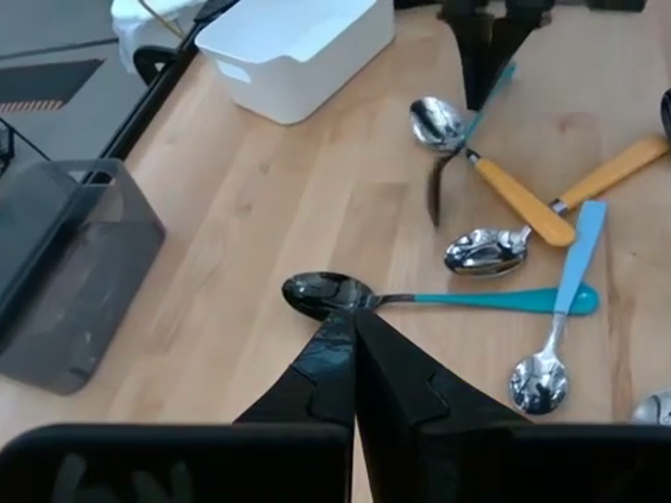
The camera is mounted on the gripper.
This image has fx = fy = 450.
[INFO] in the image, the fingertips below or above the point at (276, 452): above
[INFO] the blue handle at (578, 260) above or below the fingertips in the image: above
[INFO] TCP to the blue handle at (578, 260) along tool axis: 17.3 cm
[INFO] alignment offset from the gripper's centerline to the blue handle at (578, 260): 16.5 cm to the right, 4.6 cm down
